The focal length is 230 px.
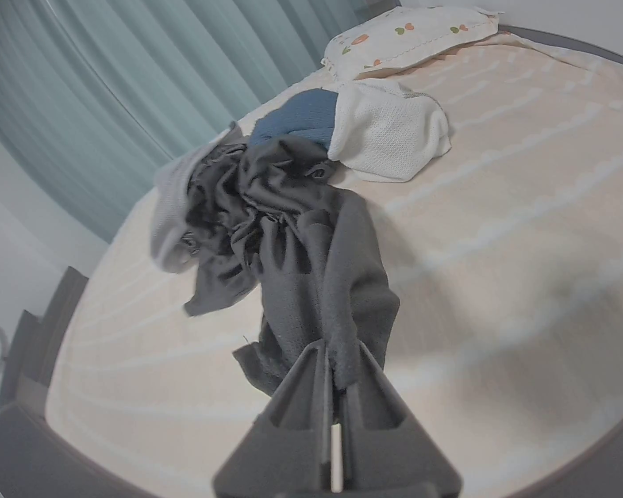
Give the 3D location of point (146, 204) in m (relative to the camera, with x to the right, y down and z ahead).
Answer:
(-0.899, -0.215, 1.078)

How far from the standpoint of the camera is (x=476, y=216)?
164mm

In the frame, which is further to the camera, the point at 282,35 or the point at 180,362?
the point at 282,35

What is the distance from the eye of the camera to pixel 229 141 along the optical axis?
0.371 metres

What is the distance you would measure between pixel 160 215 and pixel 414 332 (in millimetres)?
372

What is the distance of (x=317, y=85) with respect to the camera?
65.9 cm

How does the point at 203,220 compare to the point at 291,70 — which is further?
the point at 291,70

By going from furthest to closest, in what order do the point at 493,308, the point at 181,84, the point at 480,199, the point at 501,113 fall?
the point at 181,84
the point at 501,113
the point at 480,199
the point at 493,308

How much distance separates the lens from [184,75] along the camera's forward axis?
41.35 inches

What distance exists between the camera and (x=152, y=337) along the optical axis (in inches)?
13.01

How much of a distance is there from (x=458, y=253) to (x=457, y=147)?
13.8 cm

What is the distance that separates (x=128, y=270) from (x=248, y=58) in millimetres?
1228

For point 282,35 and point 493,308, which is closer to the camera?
point 493,308

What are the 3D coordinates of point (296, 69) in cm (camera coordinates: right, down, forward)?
(-10.5, -102.9, 108.5)

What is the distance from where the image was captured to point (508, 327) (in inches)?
4.48

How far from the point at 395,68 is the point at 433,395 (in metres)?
0.559

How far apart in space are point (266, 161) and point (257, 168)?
1.3 centimetres

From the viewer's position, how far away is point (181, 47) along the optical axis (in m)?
0.915

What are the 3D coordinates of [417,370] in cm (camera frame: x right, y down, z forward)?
(6.9, 8.2, 13.5)

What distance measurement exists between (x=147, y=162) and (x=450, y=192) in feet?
6.499

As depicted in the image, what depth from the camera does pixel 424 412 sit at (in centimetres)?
11.8

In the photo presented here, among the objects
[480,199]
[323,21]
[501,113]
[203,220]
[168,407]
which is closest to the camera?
[480,199]

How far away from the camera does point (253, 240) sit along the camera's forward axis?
25.6cm
